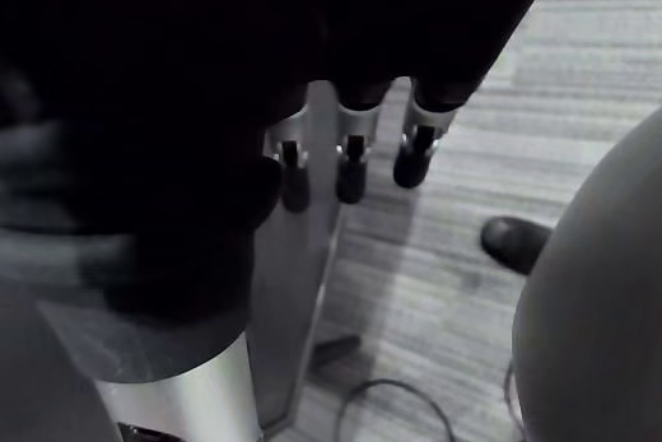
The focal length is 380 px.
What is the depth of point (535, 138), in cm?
54.3
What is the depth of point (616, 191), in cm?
13.1
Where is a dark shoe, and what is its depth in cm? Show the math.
Position in the image: (513, 242)
Edge pixels: (500, 264), (523, 219)
Apparent size = √((523 − 500)² + (264 − 219)²) = 51 px
Actual size ≈ 7.2 cm
Depth = focal length × actual size / apparent size = 380 × 7.2 / 51 = 53.6 cm
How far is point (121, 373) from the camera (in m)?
0.070
